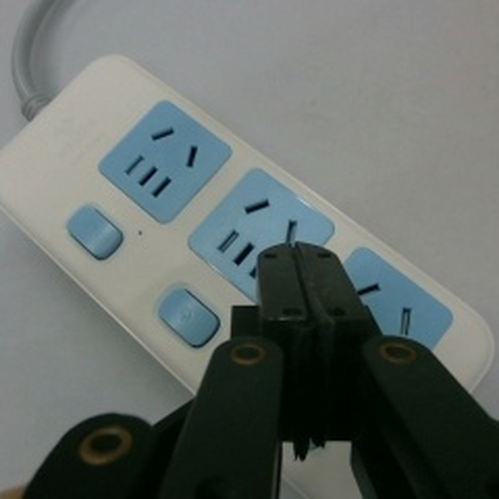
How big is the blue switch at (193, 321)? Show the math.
Physical size ≈ 1.8 cm
Opposite edges: (167, 295), (210, 338)
Size in the image = √((210 − 167)² + (338 − 295)²) = 61 px
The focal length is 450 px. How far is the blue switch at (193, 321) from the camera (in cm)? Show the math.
Depth = focal length × physical size / size in the image = 450 × 1.8 / 61 = 13.3 cm
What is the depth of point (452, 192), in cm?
17.0
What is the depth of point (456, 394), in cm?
6.2
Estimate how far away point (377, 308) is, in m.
0.136
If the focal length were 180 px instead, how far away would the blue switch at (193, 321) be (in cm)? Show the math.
Depth = focal length × physical size / size in the image = 180 × 1.8 / 61 = 5.3 cm
